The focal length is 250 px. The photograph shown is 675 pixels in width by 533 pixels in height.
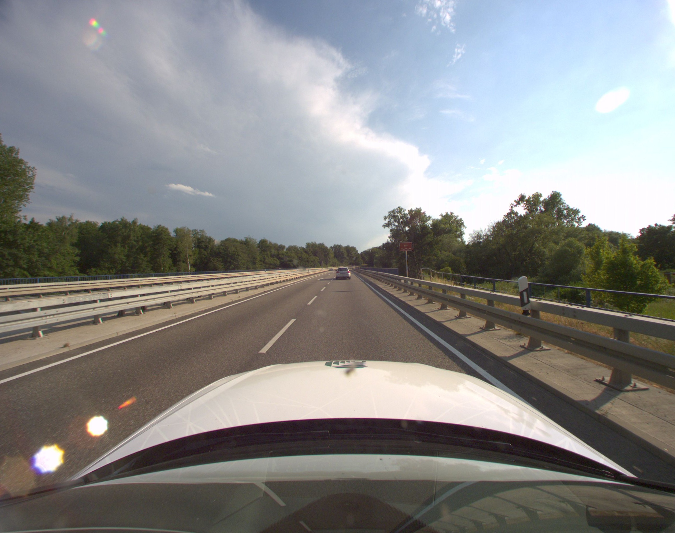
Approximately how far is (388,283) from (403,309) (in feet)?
34.2

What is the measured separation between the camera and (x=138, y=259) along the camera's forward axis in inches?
2886

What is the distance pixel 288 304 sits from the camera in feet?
34.2

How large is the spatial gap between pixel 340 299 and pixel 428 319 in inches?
204

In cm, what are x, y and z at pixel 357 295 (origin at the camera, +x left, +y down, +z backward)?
(-77, 157, -1306)

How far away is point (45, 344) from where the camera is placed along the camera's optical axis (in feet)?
16.1

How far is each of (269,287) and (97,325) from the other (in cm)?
1237

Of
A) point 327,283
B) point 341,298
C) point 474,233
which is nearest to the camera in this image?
point 341,298

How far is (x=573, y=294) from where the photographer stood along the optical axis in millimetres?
24634

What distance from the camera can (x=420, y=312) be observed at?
8.08 metres

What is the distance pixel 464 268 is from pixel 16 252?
80.4 m

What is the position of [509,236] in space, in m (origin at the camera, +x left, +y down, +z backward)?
(-41.81, -6.94, -63.26)

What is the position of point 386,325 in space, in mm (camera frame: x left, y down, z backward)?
(-1123, 1513, -6338)

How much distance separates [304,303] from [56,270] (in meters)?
51.2

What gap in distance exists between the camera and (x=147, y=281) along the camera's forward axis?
21423mm

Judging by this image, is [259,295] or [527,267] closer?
[259,295]

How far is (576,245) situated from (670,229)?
160ft

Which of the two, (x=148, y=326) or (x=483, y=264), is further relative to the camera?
(x=483, y=264)

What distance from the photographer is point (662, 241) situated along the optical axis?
60966 millimetres

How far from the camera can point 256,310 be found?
9148 mm

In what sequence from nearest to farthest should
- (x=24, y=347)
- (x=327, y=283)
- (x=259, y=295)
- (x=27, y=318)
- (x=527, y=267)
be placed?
(x=24, y=347) < (x=27, y=318) < (x=259, y=295) < (x=327, y=283) < (x=527, y=267)

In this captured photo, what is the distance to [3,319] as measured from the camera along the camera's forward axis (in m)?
4.88
